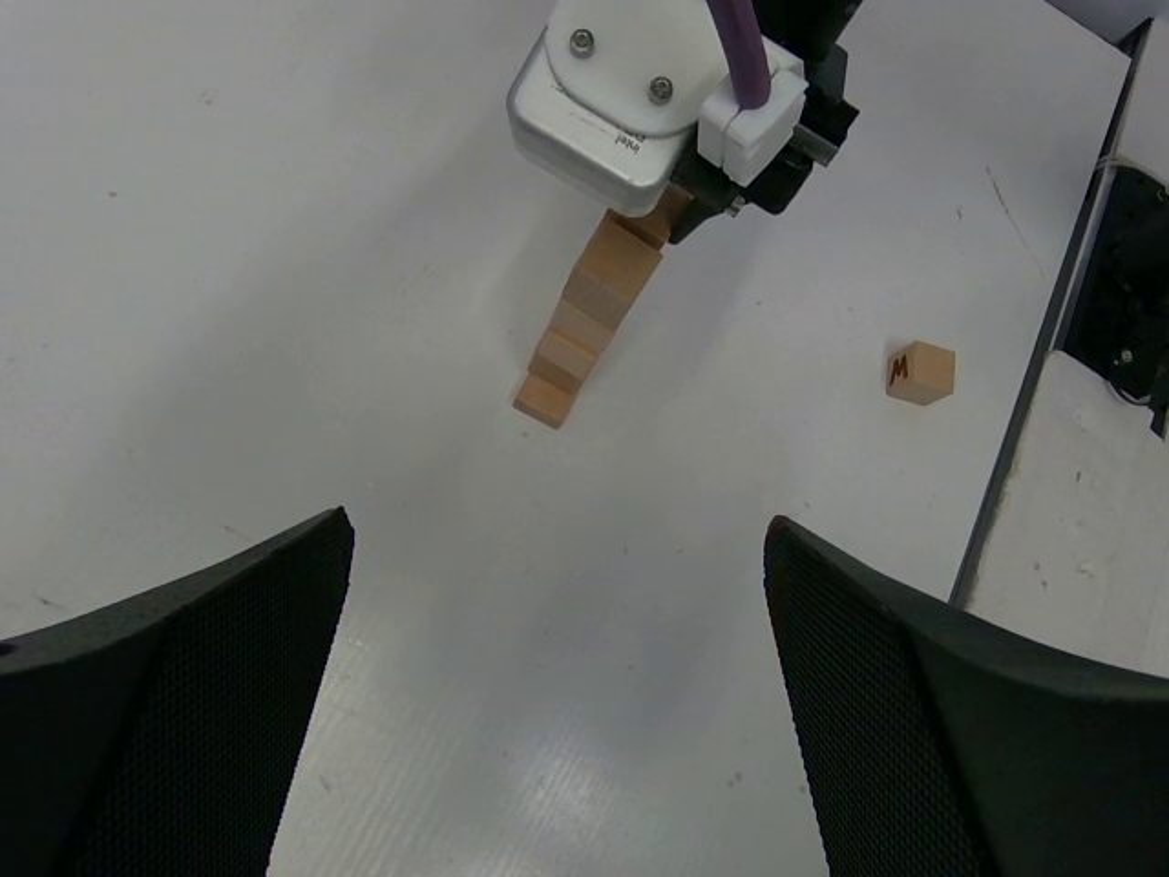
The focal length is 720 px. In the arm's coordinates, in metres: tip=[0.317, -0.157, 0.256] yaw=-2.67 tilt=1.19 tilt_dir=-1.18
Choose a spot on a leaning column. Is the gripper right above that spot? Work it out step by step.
Leaning column: at (581, 333)
Spot straight below the gripper: (483, 611)
Offset right in the picture: about 0.036 m
Offset up in the picture: about 0.125 m
Picture right, in the arm's axes = (cos(yaw), sin(yaw)) = (cos(-2.67), sin(-2.67)) = (-0.891, -0.454)
Picture up, in the arm's axes = (-sin(yaw), cos(yaw)) = (0.454, -0.891)
Move = offset right * picture right + offset up * picture up = 0.036 * (-0.891, -0.454) + 0.125 * (0.454, -0.891) = (0.025, -0.128) m
New position = tip + move = (0.317, -0.157) + (0.025, -0.128) = (0.342, -0.285) m
Length of the move = sqrt(0.025^2 + (-0.128)^2) = 0.130 m
Lined up (within 0.02 m)? 0.130 >= 0.02, so no
